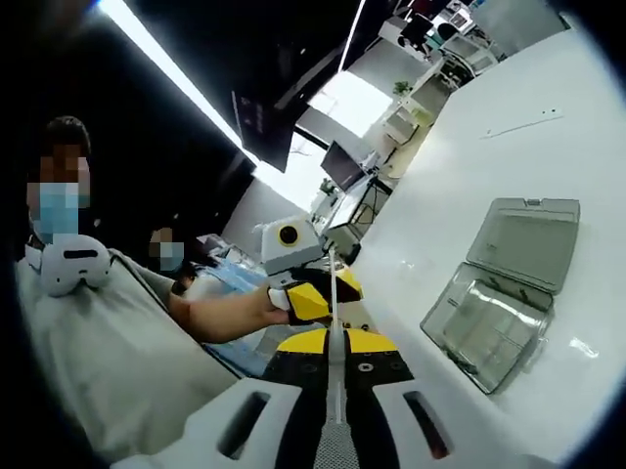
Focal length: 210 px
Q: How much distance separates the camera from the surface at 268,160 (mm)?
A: The camera is 1180 mm from the surface at 268,160.
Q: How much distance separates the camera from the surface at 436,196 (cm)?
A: It's about 52 cm away.
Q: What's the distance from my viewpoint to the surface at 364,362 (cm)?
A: The camera is 8 cm from the surface at 364,362.
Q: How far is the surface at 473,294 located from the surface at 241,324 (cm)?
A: 39 cm or so.
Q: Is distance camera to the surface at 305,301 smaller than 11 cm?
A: No.
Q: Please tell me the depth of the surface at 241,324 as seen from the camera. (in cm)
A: The surface at 241,324 sits about 32 cm away.
